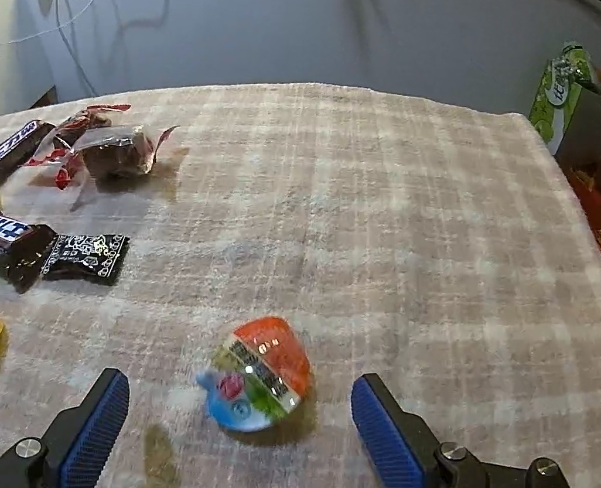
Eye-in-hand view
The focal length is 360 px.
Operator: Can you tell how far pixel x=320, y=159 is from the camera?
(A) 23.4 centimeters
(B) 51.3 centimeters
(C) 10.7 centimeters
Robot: (A)
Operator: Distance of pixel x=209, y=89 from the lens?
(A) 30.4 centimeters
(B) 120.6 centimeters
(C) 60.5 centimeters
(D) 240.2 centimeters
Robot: (A)
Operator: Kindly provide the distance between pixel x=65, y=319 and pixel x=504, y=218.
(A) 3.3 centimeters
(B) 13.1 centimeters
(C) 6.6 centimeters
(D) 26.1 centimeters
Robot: (D)
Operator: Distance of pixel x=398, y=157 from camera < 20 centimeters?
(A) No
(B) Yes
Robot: (A)
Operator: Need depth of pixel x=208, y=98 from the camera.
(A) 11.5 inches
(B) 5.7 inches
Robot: (A)
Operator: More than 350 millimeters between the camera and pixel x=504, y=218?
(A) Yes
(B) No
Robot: (B)
